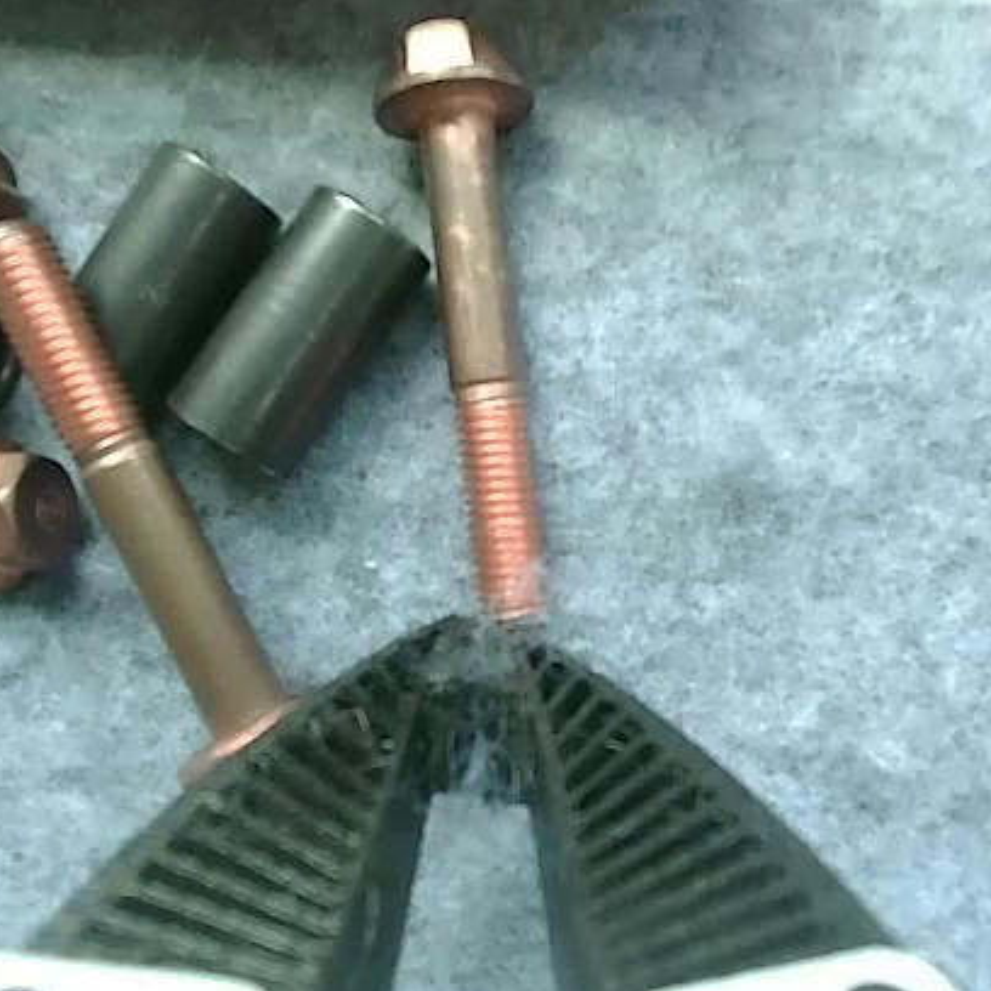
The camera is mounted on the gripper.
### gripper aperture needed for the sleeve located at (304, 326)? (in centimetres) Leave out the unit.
1.8

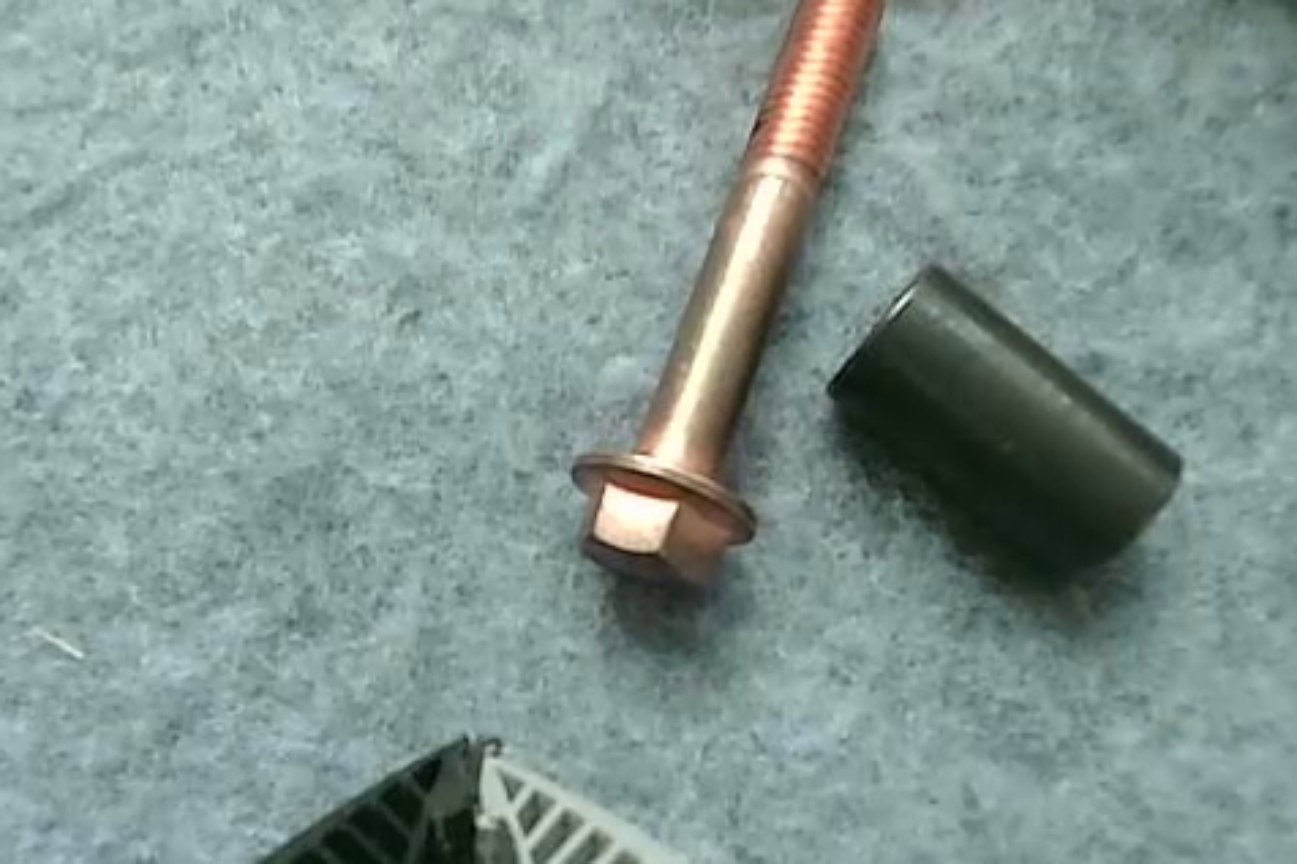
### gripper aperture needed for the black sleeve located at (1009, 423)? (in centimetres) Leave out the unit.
1.8

